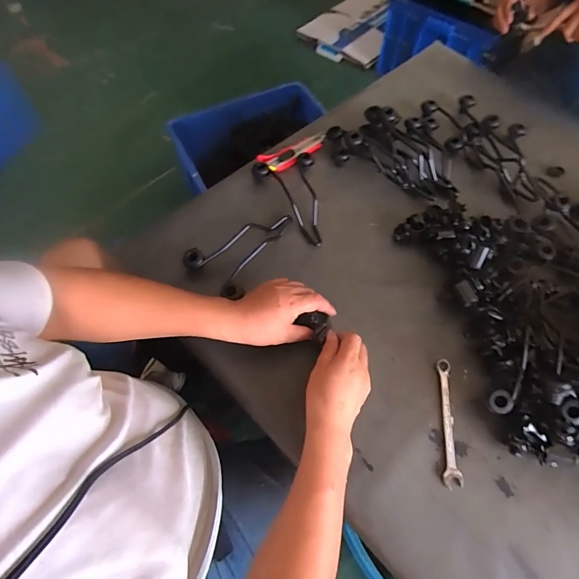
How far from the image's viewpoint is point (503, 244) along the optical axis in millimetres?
636

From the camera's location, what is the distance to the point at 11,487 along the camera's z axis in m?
0.23

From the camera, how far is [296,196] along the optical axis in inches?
26.52

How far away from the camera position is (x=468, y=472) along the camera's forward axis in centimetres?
48.9

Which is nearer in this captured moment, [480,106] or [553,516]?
[553,516]

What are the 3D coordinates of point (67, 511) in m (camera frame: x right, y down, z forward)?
(-0.146, 0.146, 0.246)

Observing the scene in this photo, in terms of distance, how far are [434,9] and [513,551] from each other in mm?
1951

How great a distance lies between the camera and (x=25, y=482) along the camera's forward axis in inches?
9.28

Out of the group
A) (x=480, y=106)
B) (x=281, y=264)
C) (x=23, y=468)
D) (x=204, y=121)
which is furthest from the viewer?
(x=204, y=121)

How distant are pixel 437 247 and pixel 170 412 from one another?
49.3 centimetres

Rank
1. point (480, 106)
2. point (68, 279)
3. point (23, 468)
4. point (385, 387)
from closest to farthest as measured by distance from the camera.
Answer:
1. point (23, 468)
2. point (68, 279)
3. point (385, 387)
4. point (480, 106)

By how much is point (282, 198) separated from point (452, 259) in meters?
0.31

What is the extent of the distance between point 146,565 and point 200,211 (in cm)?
52.9

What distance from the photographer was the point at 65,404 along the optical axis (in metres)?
0.30

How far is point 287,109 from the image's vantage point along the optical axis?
154.8 cm

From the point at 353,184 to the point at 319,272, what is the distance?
21.0 centimetres

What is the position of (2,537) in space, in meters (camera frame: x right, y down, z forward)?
(-0.158, 0.136, 0.205)

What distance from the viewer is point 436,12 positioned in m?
1.63

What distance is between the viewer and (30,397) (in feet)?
0.90

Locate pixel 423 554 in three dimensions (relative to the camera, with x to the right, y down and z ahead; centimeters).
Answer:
(15.4, 30.5, 43.1)

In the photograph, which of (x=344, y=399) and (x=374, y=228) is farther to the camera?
(x=374, y=228)

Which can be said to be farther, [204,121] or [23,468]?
[204,121]

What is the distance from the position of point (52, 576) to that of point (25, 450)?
7.8cm
